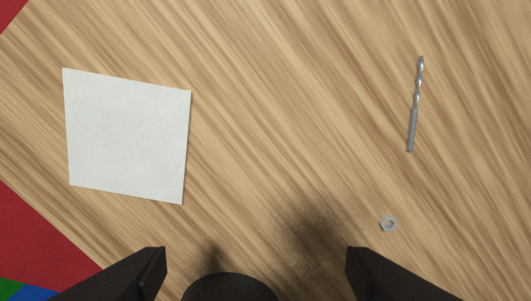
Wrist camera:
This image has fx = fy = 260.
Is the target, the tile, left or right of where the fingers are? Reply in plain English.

That's left.

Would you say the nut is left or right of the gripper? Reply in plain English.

For the nut, it's right.

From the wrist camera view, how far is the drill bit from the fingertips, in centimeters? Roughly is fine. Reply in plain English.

About 12 centimetres from the drill bit.

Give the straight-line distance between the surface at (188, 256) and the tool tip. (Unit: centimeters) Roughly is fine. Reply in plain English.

10 centimetres from the fingertips.

